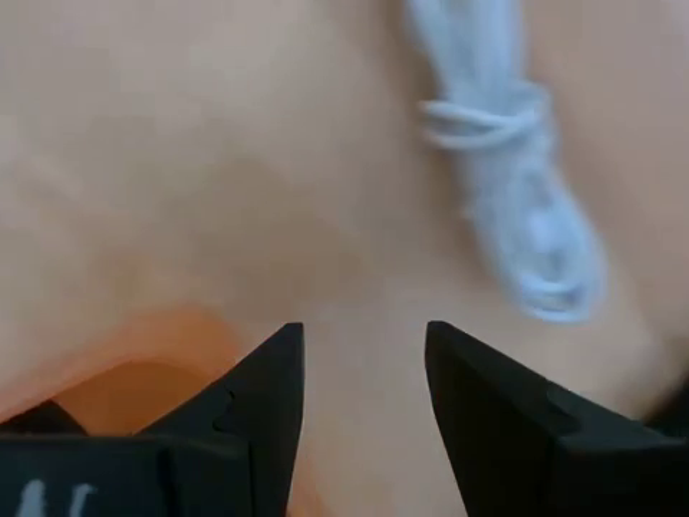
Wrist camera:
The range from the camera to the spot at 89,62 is 131 mm.
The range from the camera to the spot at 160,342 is 148 mm.
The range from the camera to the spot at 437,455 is 174 mm.
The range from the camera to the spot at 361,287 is 158 mm.
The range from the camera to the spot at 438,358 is 95 mm.
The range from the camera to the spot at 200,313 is 149 mm.
